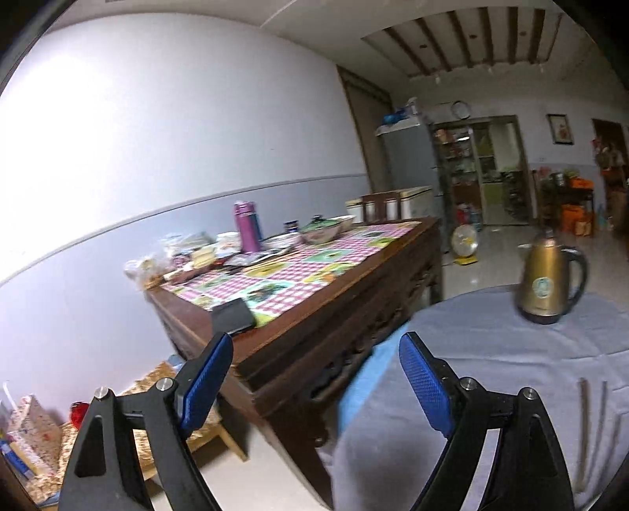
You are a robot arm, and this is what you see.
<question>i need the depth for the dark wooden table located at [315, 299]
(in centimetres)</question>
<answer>42 cm.</answer>
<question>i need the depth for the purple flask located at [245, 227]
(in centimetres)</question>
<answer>81 cm.</answer>
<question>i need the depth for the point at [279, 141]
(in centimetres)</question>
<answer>159 cm.</answer>
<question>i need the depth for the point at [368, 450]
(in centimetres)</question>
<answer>29 cm.</answer>
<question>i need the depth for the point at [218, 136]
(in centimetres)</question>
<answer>122 cm.</answer>
